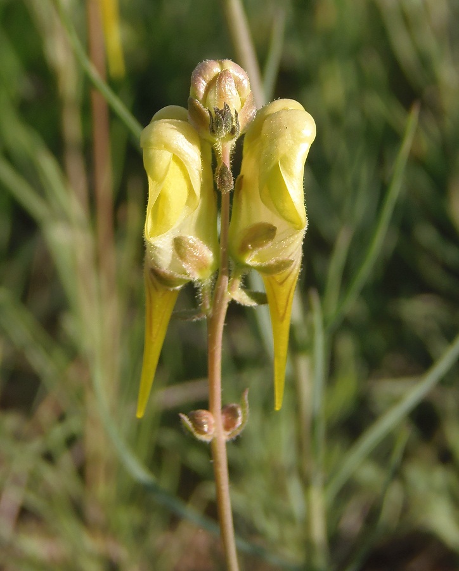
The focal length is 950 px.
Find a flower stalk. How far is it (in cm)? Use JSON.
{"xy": [236, 242], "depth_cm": 8.1}
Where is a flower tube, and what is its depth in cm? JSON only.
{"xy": [274, 214], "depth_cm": 8.2}
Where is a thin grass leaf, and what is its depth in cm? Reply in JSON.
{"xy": [381, 221], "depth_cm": 9.5}
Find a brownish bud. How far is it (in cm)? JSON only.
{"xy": [220, 100], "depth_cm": 7.6}
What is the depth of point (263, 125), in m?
0.080
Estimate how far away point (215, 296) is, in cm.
7.9
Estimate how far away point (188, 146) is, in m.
0.079
